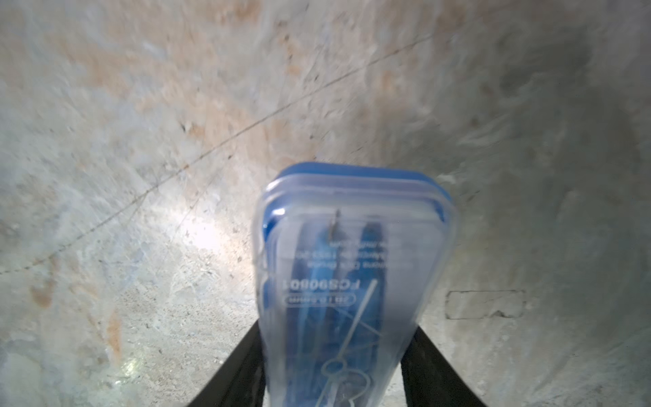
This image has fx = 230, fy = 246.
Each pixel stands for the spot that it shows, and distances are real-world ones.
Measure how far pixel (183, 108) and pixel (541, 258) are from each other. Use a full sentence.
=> The direct distance between pixel (183, 108) and pixel (541, 258) works out to 23.3cm.
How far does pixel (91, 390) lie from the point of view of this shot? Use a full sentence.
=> The camera is separated from pixel (91, 390) by 13.2cm.
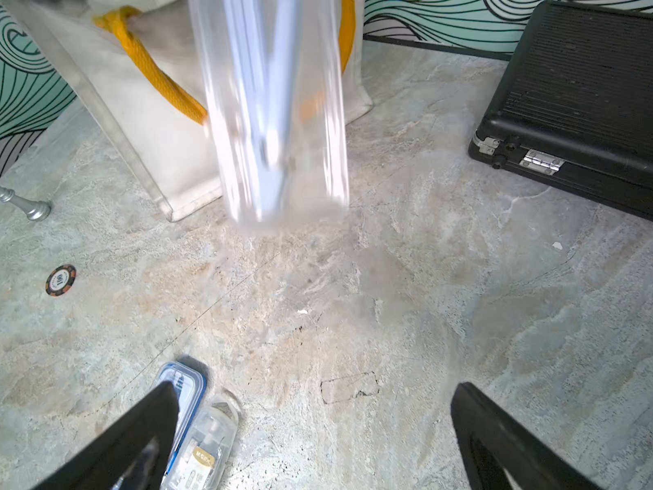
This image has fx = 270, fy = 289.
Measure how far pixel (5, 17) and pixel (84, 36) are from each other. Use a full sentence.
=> The direct distance between pixel (5, 17) and pixel (84, 36) works out to 47.1cm.
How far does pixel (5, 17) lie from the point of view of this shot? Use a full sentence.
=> The camera is separated from pixel (5, 17) by 43.0cm.
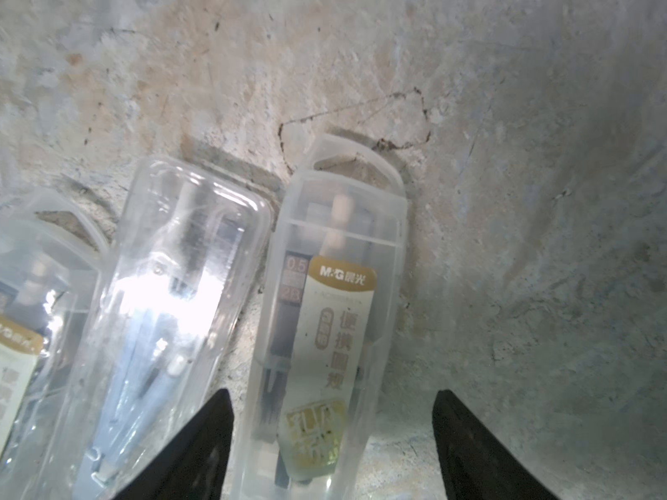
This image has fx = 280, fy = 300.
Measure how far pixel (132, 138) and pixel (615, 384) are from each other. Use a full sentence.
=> The direct distance between pixel (132, 138) and pixel (615, 384) works out to 21.4cm.
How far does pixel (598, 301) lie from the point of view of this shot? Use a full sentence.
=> The camera is separated from pixel (598, 301) by 11.4cm.
